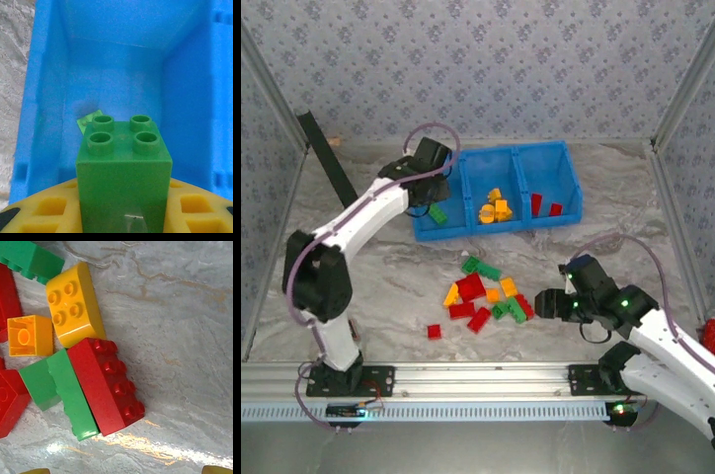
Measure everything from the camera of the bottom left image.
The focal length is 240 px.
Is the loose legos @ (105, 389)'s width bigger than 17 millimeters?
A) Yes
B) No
A)
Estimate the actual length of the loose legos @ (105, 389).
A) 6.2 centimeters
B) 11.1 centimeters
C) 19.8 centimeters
A)
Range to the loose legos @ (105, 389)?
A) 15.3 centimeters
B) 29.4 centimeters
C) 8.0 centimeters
A)
